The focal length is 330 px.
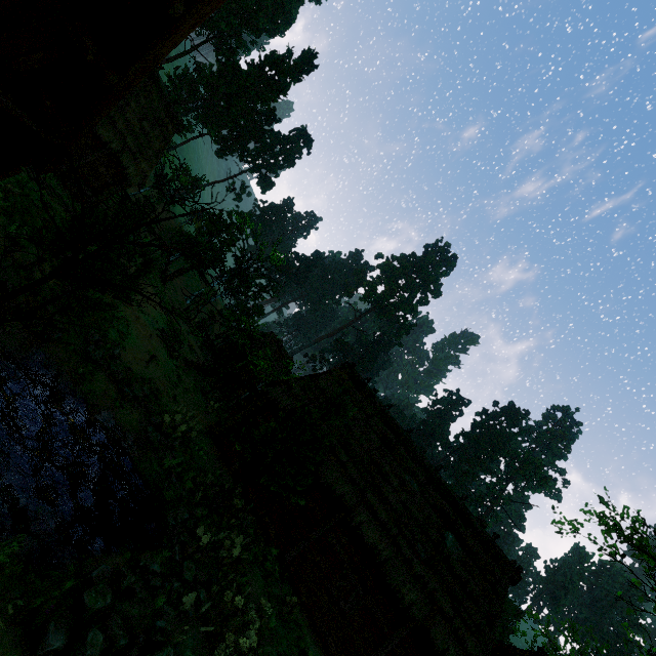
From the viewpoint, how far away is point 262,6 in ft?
161

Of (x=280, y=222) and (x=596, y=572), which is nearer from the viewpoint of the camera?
(x=280, y=222)

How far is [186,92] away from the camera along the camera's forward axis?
51500mm

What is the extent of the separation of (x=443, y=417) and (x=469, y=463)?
1205cm

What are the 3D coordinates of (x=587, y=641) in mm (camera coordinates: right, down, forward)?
(19978, 24076, 25219)

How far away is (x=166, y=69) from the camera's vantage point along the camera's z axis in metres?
78.1

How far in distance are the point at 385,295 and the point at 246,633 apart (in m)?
62.5

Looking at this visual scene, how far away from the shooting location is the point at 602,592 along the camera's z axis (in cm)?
7544

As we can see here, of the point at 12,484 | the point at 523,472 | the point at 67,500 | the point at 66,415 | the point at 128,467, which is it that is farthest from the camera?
the point at 523,472

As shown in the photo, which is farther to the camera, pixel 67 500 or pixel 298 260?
pixel 298 260

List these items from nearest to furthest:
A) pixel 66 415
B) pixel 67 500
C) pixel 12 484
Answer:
pixel 12 484, pixel 67 500, pixel 66 415

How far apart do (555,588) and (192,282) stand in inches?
3881

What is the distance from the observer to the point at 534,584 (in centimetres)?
7250

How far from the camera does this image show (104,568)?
19.6 feet

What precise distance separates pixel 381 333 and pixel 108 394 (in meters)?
67.2

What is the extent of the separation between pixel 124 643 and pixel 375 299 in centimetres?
7037

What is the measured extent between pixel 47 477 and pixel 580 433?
97.4 metres

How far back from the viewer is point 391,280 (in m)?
71.6

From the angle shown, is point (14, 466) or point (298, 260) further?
point (298, 260)

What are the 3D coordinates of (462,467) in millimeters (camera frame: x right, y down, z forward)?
(28945, 30046, 70438)

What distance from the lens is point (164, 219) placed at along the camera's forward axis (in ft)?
14.0

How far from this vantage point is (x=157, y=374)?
1400cm

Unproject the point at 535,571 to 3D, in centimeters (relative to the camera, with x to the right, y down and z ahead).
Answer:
(4916, 5766, 7769)
